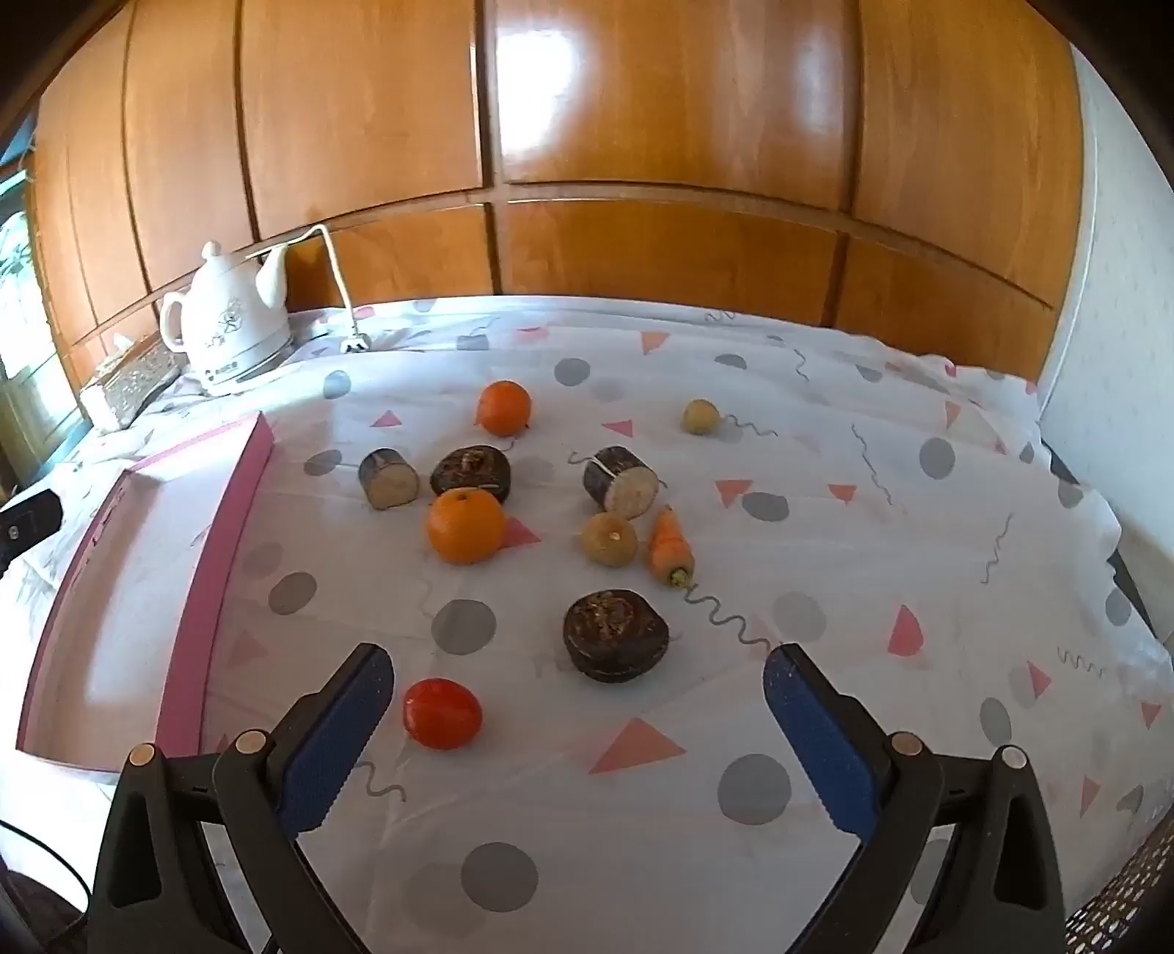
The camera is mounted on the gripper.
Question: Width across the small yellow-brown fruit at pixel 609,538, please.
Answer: 1.2 in.

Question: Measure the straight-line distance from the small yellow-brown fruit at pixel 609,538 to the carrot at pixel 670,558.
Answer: 1.2 in.

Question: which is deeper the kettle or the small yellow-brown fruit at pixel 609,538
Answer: The kettle.

